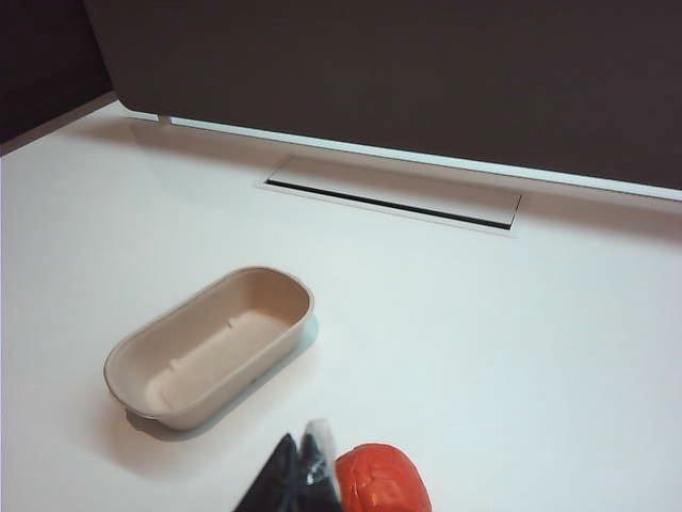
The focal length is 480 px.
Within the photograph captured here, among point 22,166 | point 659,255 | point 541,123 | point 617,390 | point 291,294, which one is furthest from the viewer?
point 22,166

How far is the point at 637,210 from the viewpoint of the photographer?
25.05 inches

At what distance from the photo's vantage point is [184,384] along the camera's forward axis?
45.3cm

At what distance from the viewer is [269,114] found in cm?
82.6

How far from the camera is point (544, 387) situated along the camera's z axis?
429mm

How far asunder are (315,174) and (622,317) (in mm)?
468

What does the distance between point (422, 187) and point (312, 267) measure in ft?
0.766

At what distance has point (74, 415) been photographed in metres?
0.435

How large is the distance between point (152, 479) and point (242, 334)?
0.157m

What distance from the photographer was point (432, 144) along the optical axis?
0.730 metres

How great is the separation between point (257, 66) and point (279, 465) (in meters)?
0.772

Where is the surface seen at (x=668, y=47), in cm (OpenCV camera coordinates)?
(35.3, -22.7, 53.1)

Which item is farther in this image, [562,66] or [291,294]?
[562,66]

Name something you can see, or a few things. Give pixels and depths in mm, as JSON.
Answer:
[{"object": "orange", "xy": [384, 481], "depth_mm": 295}, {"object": "lunchbox", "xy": [208, 346], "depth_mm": 488}]

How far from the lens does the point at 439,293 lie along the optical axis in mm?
533

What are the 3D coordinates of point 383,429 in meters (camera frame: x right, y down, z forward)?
(0.030, 0.146, 0.405)

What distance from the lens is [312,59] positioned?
0.719m

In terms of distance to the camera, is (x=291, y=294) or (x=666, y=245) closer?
(x=291, y=294)
